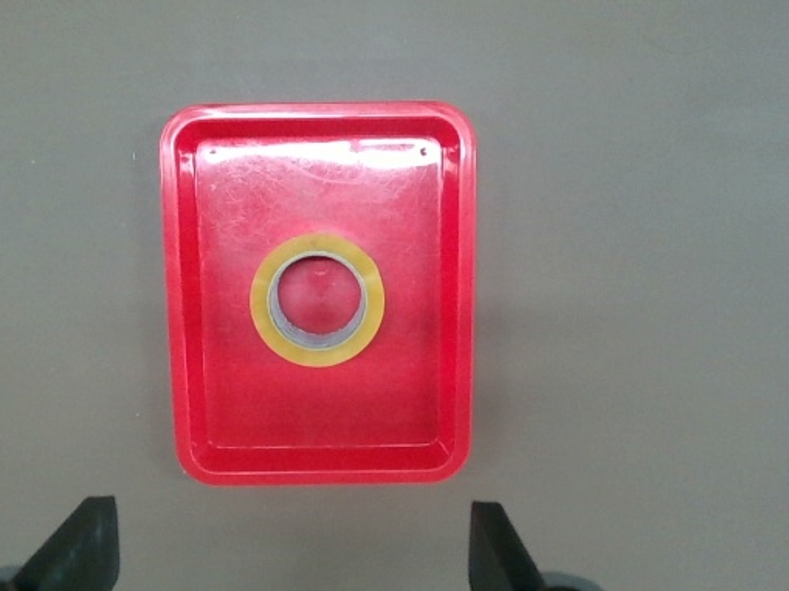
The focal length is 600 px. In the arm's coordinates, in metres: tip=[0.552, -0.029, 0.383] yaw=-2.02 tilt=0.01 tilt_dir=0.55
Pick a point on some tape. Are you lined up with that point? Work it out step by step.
Tape: at (301, 348)
Where the gripper would land: (326, 315)
Gap right in the picture ≈ -0.020 m
Gap up in the picture ≈ -0.020 m
Picture right, in the arm's axes = (cos(yaw), sin(yaw)) = (cos(-2.02), sin(-2.02)) = (-0.434, -0.901)
Picture up, in the arm's axes = (-sin(yaw), cos(yaw)) = (0.901, -0.434)
Move = gap right × picture right + gap up × picture up = -0.020 × (-0.434, -0.901) + (-0.020) × (0.901, -0.434) = (-0.009, 0.027) m
New position = tip + move = (0.552, -0.029) + (-0.009, 0.027) = (0.543, -0.002) m
Length of the move = √((-0.009)² + 0.027²) = 0.028 m
Lined up (within 0.02 m)? 0.028 ≥ 0.02, so no
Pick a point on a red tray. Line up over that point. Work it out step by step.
Red tray: at (320, 221)
Where the gripper would land: (326, 315)
Gap right in the picture ≈ -0.005 m
Gap up in the picture ≈ 0.085 m
Picture right, in the arm's axes = (cos(yaw), sin(yaw)) = (cos(-2.02), sin(-2.02)) = (-0.434, -0.901)
Picture up, in the arm's axes = (-sin(yaw), cos(yaw)) = (0.901, -0.434)
Move = gap right × picture right + gap up × picture up = -0.005 × (-0.434, -0.901) + 0.085 × (0.901, -0.434) = (0.079, -0.032) m
New position = tip + move = (0.552, -0.029) + (0.079, -0.032) = (0.631, -0.061) m
Length of the move = √(0.079² + (-0.032)²) = 0.085 m
Already lined up (within 0.02 m)? 0.085 ≥ 0.02, so no
